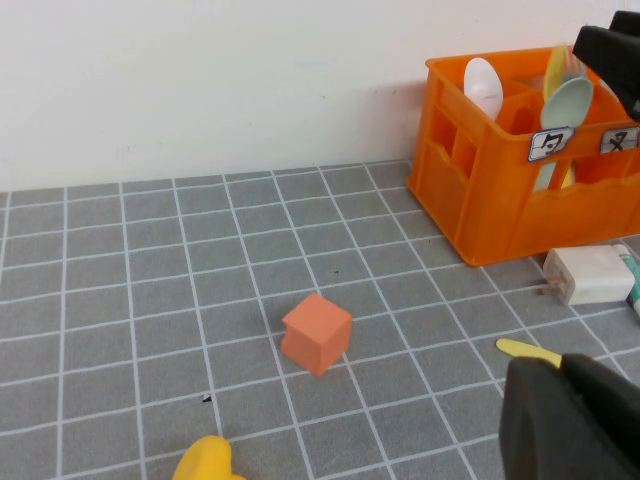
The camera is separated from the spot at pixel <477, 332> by 49.3 centimeters.
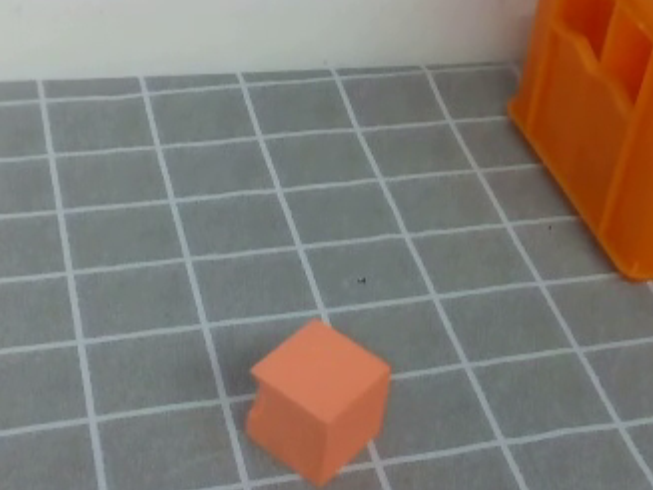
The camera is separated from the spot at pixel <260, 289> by 52.9 centimeters.
